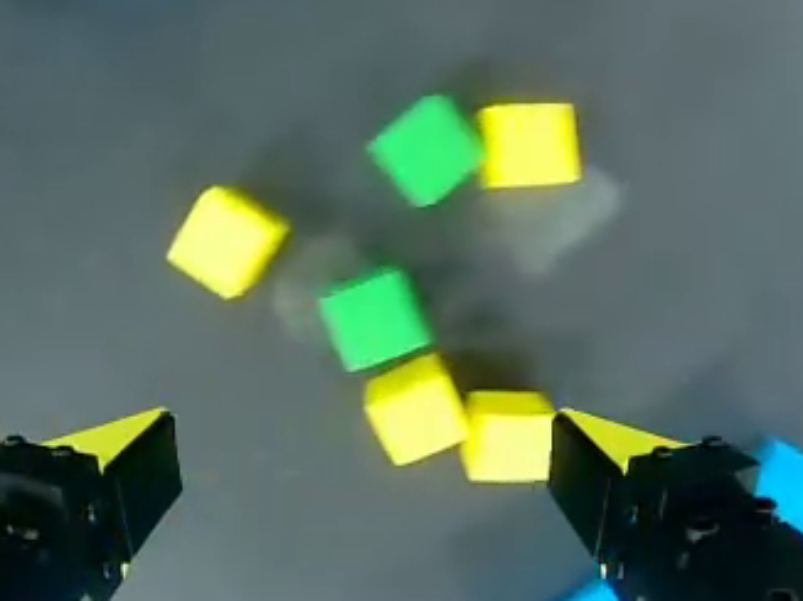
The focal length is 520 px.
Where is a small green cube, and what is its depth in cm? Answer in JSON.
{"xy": [429, 149], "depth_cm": 17.8}
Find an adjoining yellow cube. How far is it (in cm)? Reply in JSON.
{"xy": [528, 141], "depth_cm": 17.9}
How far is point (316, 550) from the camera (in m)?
0.22
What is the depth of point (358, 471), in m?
0.22
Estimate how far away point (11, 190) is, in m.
0.21
